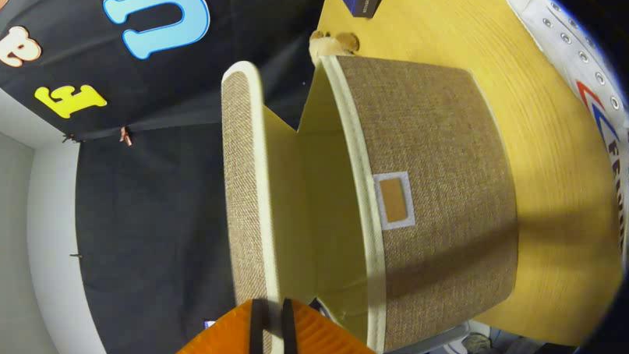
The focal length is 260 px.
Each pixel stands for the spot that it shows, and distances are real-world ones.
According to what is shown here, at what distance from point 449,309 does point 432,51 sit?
1.095 ft

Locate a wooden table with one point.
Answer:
(549, 163)

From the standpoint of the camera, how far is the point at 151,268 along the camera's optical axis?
916 mm

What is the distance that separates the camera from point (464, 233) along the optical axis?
172mm

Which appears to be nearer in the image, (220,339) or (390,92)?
(220,339)

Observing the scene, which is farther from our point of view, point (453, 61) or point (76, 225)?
point (76, 225)

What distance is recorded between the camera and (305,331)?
9.6cm

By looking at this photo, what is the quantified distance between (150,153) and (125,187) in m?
0.24

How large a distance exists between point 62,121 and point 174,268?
1077 millimetres

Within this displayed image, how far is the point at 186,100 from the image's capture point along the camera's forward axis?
40.83 inches

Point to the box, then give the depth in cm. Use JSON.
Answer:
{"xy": [432, 210], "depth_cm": 16.8}

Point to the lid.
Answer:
[245, 187]

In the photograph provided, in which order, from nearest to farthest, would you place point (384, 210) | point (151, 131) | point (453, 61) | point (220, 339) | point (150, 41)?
1. point (220, 339)
2. point (384, 210)
3. point (453, 61)
4. point (150, 41)
5. point (151, 131)

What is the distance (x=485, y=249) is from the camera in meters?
0.17

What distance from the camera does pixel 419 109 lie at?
18.3cm

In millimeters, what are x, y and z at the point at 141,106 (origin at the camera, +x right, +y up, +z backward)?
(-791, 406, -963)

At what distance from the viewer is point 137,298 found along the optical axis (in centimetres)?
84.4

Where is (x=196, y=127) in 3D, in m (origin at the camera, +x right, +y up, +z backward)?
(-0.583, 0.297, -1.167)

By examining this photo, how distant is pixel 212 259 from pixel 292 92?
943 mm

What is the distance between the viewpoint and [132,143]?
3.509ft
